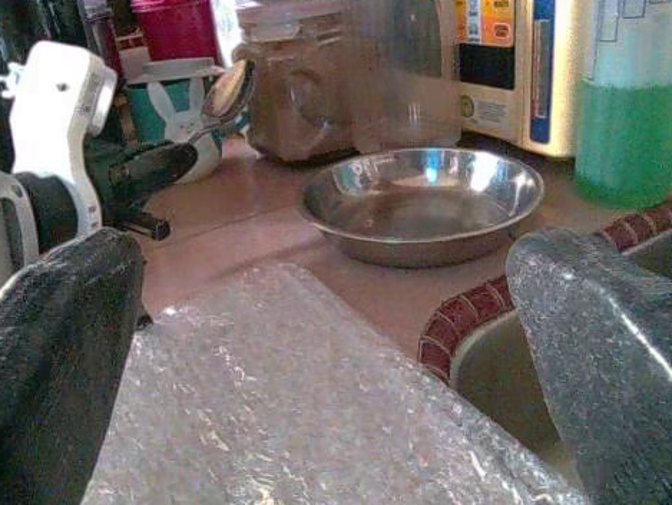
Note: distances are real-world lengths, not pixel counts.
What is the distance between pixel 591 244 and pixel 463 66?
42.2 centimetres

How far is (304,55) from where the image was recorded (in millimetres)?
481

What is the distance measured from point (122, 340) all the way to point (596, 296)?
68 mm

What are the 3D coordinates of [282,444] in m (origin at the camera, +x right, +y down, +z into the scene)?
(-0.021, 0.074, 0.224)

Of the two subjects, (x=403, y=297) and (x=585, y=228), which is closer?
(x=403, y=297)

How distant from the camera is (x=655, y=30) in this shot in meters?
0.338

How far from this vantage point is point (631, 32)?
0.343 metres

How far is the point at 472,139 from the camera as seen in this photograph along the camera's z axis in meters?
0.503

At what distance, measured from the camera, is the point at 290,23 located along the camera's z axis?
47.4cm

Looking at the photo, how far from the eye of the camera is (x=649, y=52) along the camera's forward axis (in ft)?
1.129

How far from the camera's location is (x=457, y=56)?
1.530 ft

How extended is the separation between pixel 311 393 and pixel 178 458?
0.197ft

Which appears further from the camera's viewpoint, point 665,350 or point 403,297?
point 403,297

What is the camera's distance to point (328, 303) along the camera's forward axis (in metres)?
0.306

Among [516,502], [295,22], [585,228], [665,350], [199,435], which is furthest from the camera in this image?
[295,22]

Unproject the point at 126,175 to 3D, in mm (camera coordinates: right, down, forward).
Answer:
(-126, -46, 334)

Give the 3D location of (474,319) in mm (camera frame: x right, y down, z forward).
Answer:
(74, 36, 320)

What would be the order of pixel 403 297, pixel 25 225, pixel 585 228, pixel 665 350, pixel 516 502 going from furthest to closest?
pixel 585 228
pixel 403 297
pixel 25 225
pixel 516 502
pixel 665 350

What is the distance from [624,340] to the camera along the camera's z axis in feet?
0.234

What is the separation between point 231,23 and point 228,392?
42.9cm

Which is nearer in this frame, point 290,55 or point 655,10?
point 655,10

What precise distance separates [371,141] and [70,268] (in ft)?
1.441

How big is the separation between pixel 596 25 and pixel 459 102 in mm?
136
